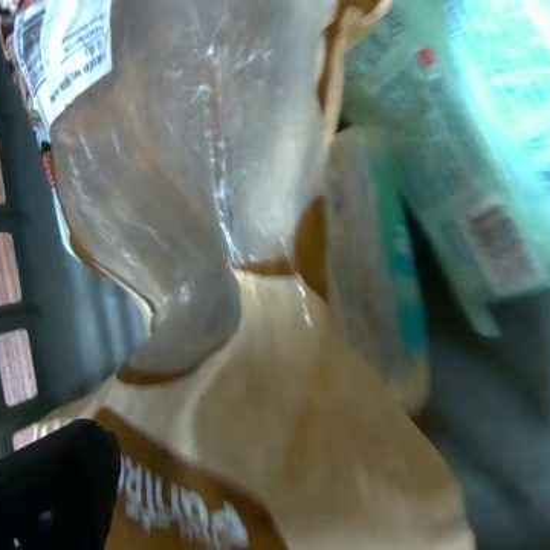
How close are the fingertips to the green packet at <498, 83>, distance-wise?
The gap is 4.2 in.
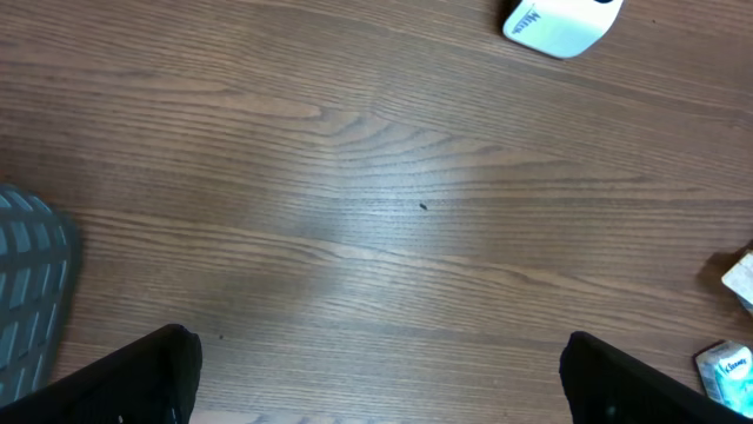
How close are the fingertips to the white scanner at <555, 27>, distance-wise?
The gap is 14.8 in.
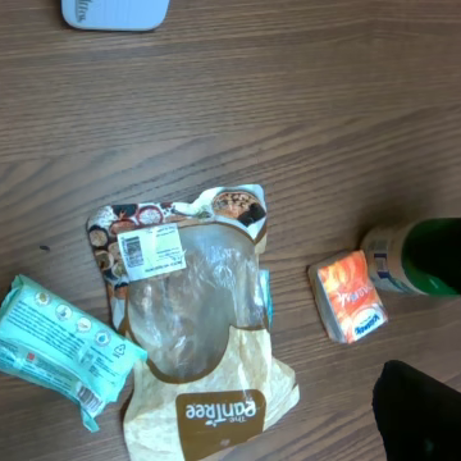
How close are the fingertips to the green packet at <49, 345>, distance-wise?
The gap is 9.9 in.
